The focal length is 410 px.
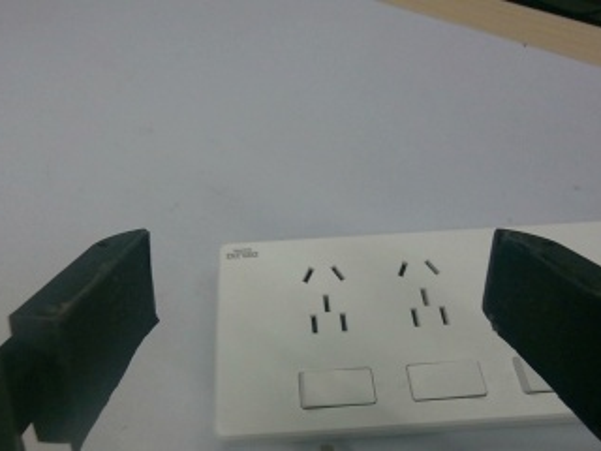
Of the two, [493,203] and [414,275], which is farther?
[493,203]

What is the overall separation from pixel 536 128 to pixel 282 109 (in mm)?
169

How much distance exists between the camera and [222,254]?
19.5 cm

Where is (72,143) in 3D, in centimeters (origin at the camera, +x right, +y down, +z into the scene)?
(-15.3, -5.5, 26.5)

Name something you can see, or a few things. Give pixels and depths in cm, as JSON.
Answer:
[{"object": "switch", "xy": [337, 388], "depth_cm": 16.2}]

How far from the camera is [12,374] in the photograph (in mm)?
61

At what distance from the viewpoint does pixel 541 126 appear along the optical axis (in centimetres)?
27.8

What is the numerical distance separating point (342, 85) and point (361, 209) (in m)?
0.11

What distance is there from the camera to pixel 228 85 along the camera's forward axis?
297 millimetres

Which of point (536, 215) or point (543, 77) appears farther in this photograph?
point (543, 77)

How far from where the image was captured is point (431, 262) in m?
0.19

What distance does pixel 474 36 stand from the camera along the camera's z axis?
1.089ft

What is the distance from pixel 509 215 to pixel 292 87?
168mm

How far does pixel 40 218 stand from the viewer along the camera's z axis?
23.3 cm

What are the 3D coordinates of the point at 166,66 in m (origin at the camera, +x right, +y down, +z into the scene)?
(-0.104, -0.122, 0.309)

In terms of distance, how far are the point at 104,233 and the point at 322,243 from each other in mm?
126

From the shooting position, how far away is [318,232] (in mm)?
231

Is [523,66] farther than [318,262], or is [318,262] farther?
[523,66]
